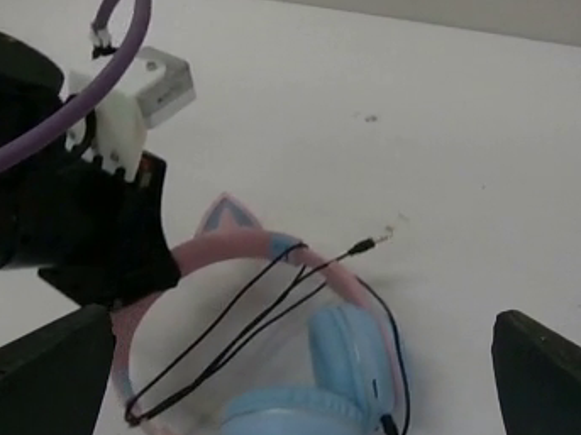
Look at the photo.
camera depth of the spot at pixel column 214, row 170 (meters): 0.616
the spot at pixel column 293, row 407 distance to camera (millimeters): 375
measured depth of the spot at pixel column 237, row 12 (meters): 0.754
